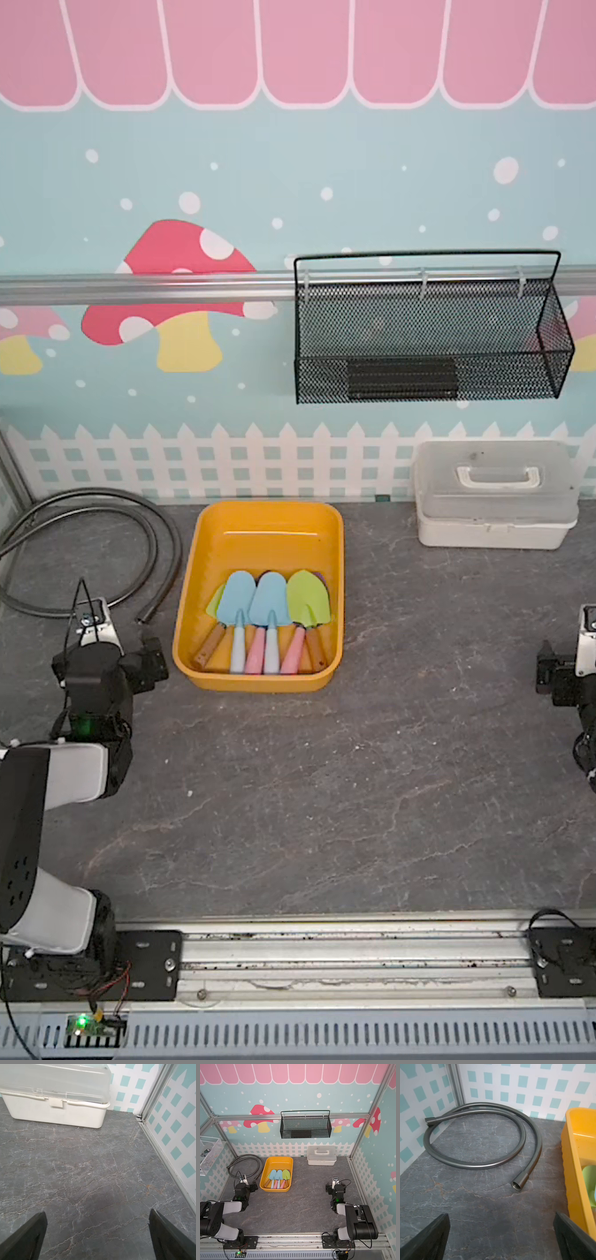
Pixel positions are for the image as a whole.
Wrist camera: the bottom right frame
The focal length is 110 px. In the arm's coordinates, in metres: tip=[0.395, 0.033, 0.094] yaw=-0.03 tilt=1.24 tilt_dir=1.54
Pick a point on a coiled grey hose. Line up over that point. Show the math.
Coiled grey hose: pixel (477, 1135)
Spot straight below the gripper: (498, 1241)
Gap right in the picture: about -0.062 m
Gap up in the picture: about 0.231 m
Picture right, in the arm's axes = (cos(yaw), sin(yaw)) = (cos(-0.03), sin(-0.03)) = (1.000, -0.030)
Picture up, in the arm's axes = (-sin(yaw), cos(yaw)) = (0.030, 1.000)
Move = gap right * picture right + gap up * picture up = -0.062 * (1.000, -0.030) + 0.231 * (0.030, 1.000) = (-0.055, 0.233) m
Goal = tip + move = (0.395, 0.033) + (-0.055, 0.233) = (0.340, 0.266) m
Length of the move = sqrt((-0.055)^2 + 0.233^2) = 0.239 m
Lined up to begin with (within 0.02 m)? 0.239 >= 0.02, so no
